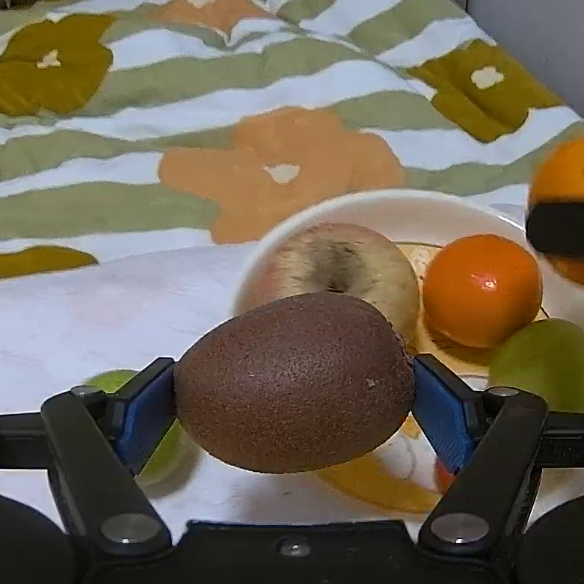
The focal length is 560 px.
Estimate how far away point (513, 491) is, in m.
0.069
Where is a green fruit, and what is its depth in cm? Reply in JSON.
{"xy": [551, 361], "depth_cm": 21.9}
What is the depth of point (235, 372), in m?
0.130
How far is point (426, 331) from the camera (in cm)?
28.5
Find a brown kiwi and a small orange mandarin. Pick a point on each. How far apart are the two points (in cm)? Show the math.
Brown kiwi: pixel (306, 381), depth: about 12.6 cm
Small orange mandarin: pixel (481, 290), depth: about 25.2 cm
Offset across the image: about 8.5 cm
Depth offset = 25.2 - 12.6 = 12.6 cm
Straight-line distance = sqrt(offset across the image^2 + depth offset^2) = sqrt(8.5^2 + 12.6^2) = 15.2 cm
